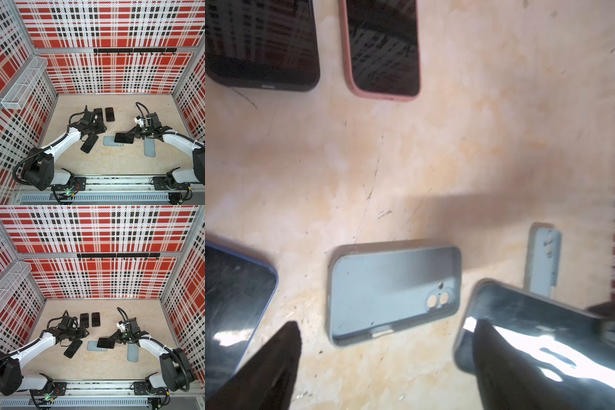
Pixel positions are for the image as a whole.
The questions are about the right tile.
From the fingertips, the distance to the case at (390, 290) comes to 5.3 inches.
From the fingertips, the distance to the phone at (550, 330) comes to 5.8 inches.
